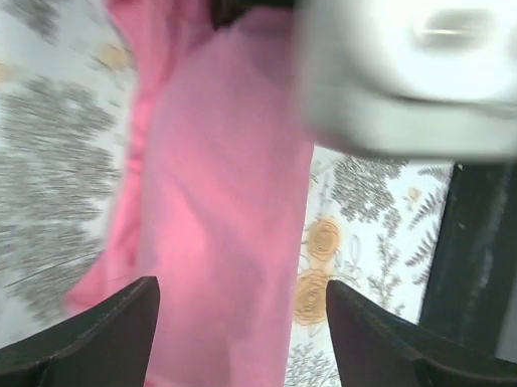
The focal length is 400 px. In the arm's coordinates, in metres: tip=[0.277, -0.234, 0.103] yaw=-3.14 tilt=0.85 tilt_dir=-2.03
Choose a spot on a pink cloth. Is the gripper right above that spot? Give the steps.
Pink cloth: pixel (208, 218)
Spot straight below the gripper: (188, 259)
Error right in the image ~ 0.010 m
Error up in the image ~ 0.021 m
Image right, in the arm's axes = (cos(yaw), sin(yaw)) = (cos(-3.14), sin(-3.14)) = (-1.000, -0.002)
Image up, in the arm's axes = (-sin(yaw), cos(yaw)) = (0.002, -1.000)
Move = error right * image right + error up * image up = 0.010 * (-1.000, -0.002) + 0.021 * (0.002, -1.000) = (-0.010, -0.021) m
New position = tip + move = (0.277, -0.234) + (-0.010, -0.021) = (0.267, -0.255) m
Length of the move = sqrt((-0.010)**2 + (-0.021)**2) = 0.023 m
Lined up (within 0.02 m)? 0.023 >= 0.02, so no
